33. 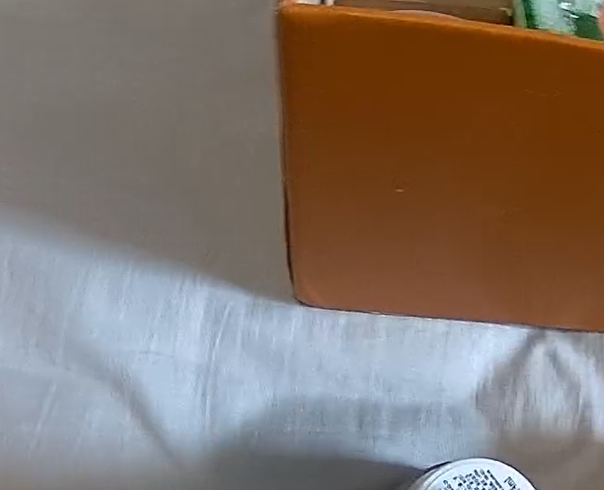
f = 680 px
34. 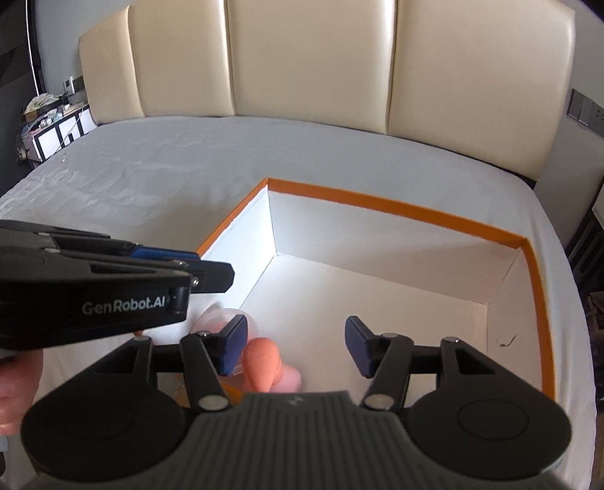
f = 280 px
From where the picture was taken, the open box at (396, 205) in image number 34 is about two hundred sixty millimetres away.
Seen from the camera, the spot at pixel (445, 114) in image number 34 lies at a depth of five hundred sixty-four millimetres.
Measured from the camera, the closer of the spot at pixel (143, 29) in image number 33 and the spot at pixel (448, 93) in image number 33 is the spot at pixel (448, 93) in image number 33.
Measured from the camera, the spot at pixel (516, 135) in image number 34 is four hundred ninety-nine millimetres away.
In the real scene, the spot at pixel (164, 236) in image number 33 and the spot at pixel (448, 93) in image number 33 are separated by one hundred twenty-five millimetres, point to point.
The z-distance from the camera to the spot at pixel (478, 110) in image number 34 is five hundred twelve millimetres.
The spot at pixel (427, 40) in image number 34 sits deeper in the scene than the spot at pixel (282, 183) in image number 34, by one hundred fifty-eight millimetres.
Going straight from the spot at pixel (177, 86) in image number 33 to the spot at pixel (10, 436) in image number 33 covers one hundred forty-five millimetres.
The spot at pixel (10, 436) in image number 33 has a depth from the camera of one hundred eighty-nine millimetres.
